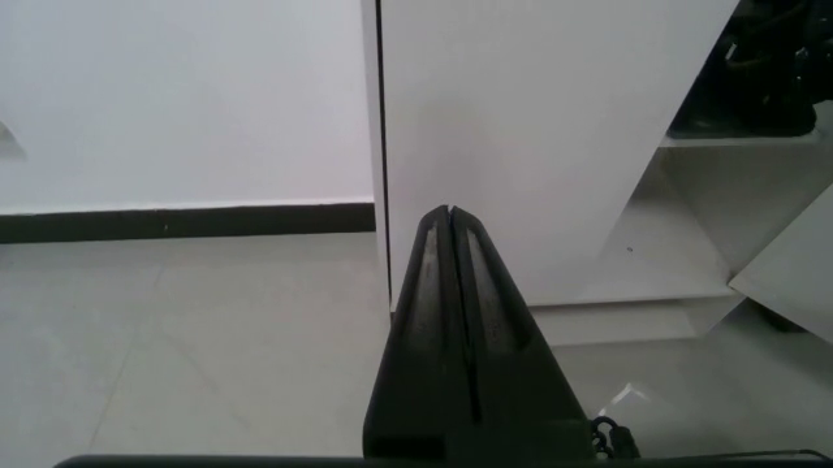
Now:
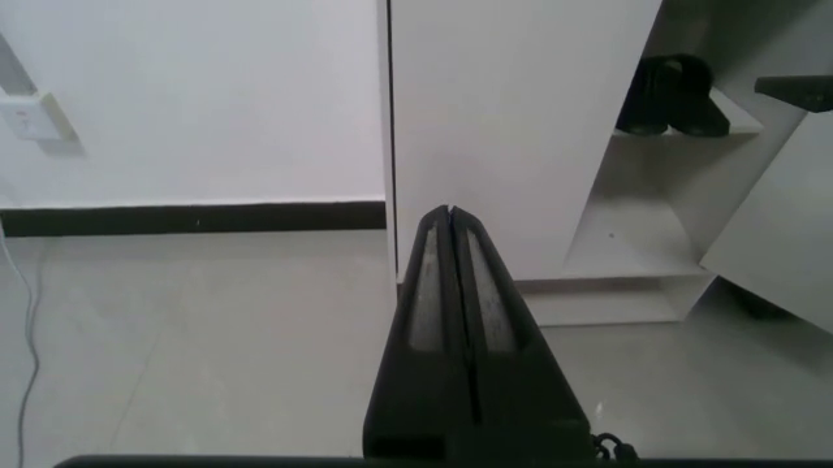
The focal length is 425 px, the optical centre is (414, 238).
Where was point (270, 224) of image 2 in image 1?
[247, 228]
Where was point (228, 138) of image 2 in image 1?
[192, 136]
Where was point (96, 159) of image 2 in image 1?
[39, 160]
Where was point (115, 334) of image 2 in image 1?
[73, 362]
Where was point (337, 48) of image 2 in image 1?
[315, 31]
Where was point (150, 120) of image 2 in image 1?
[97, 116]
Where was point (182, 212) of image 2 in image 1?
[147, 217]
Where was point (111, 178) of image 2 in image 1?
[60, 181]
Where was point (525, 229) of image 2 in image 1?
[538, 254]
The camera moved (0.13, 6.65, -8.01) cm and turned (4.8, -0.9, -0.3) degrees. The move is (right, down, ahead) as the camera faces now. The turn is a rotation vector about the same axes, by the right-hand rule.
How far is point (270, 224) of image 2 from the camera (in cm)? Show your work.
In image 1: (247, 228)
Lens distortion: small
Corrected for the turn = (247, 228) rotated by (-4.8, 0.9, 0.3) degrees = (254, 263)
Disparity in y = 263 - 224 = 39 px
Pixels from centre = 263 - 238 = 25 px
Depth = (focal length × move down - pixels from centre × move ahead) / disparity = (425 × 6.65 - 25 × (-8.01)) / 39 = (2826.25 - (-200.25)) / 39 = 3026.5 / 39 = 77.6 cm
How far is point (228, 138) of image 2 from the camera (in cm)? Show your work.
In image 1: (192, 136)
Lens distortion: small
Corrected for the turn = (192, 136) rotated by (-4.8, 0.9, 0.3) degrees = (204, 173)
Disparity in y = 173 - 138 = 35 px
Pixels from centre = 173 - 238 = -65 px
Depth = (focal length × move down - pixels from centre × move ahead) / disparity = (425 × 6.65 - (-65) × (-8.01)) / 35 = (2826.25 - 520.65) / 35 = 2305.6 / 35 = 65.9 cm
